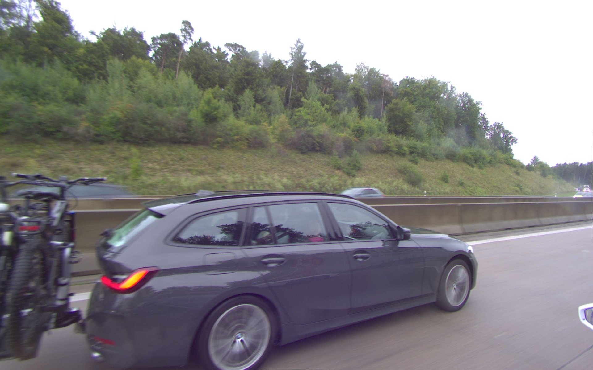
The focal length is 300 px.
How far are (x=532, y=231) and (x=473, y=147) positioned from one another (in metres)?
72.4

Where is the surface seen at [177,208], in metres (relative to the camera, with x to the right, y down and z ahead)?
(-0.94, 0.16, 2.36)

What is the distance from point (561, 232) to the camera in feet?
35.0

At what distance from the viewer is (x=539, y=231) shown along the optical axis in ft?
35.0

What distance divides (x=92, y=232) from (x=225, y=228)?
904mm

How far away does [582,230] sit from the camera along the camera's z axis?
11.3m

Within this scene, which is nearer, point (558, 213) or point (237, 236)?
point (237, 236)

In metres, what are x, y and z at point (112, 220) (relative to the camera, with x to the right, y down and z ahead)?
(-1.76, 0.31, 2.88)

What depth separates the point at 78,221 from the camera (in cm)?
201

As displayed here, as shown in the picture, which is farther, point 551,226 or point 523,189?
point 523,189

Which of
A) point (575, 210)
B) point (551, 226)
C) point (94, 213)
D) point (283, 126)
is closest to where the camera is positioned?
point (94, 213)

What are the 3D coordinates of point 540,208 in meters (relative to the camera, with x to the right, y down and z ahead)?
(11.09, 0.94, 13.97)

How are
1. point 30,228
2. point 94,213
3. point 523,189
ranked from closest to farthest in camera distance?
1. point 94,213
2. point 30,228
3. point 523,189

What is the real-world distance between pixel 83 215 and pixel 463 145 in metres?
84.2

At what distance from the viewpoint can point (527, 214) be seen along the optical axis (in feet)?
43.4

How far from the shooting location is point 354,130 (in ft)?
162

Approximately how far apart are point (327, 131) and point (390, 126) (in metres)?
42.1

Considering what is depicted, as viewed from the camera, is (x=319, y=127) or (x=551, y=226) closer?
(x=551, y=226)

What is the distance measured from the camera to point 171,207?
236cm

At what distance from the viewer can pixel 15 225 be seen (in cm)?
221

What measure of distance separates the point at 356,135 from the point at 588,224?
3792 cm

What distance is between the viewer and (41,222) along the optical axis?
2251 mm

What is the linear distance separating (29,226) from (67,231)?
329 mm
